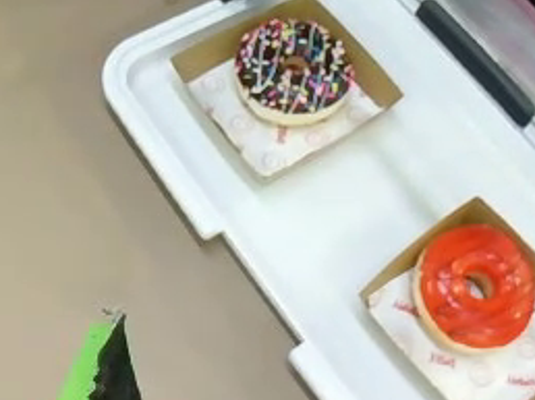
Find the depth of the box located at 475,210.
Answer: 55.6 cm.
Find the depth of the red-glazed donut located at 475,287.
Answer: 52.8 cm.
Find the depth of the chocolate donut located at 291,69.
Answer: 58.7 cm.
What's the grasp width for the chocolate donut located at 291,69?
Answer: 9.3 cm.
